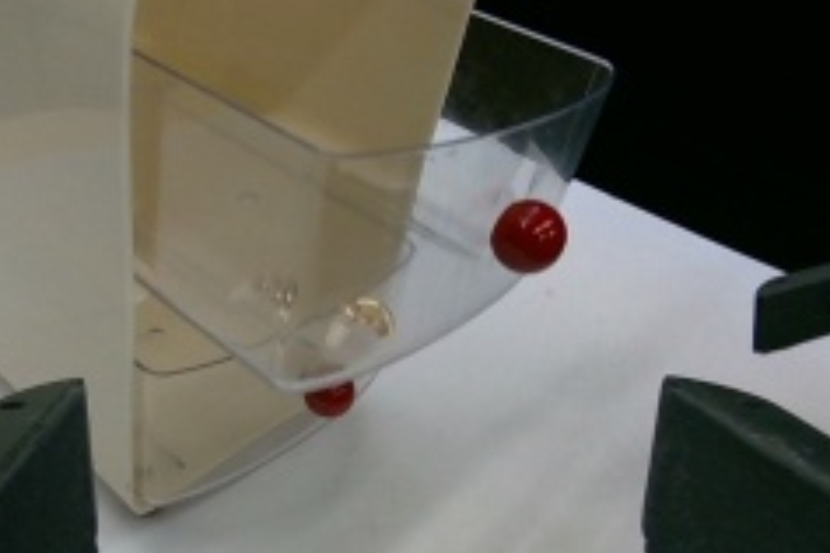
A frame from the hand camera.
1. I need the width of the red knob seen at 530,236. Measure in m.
0.017 m
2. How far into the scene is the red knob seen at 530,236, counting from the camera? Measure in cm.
17.5 cm
